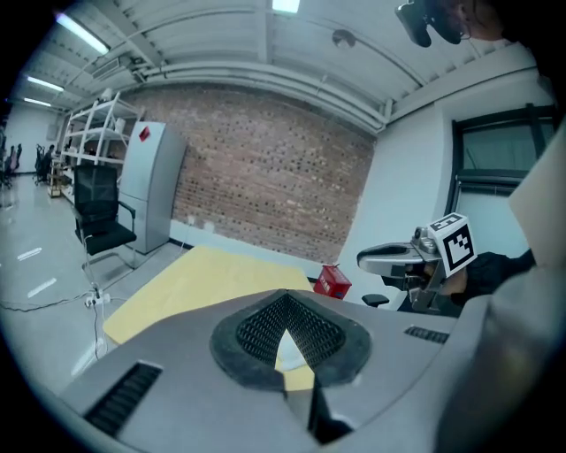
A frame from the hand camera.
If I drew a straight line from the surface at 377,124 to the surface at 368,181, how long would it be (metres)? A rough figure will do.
approximately 0.82 metres

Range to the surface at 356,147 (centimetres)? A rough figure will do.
approximately 164 centimetres

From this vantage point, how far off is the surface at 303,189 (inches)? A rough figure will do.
approximately 68 inches

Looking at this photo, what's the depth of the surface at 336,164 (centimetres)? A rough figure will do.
approximately 168 centimetres

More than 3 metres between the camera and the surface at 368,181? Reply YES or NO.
NO

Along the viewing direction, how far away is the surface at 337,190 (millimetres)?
approximately 1759 millimetres

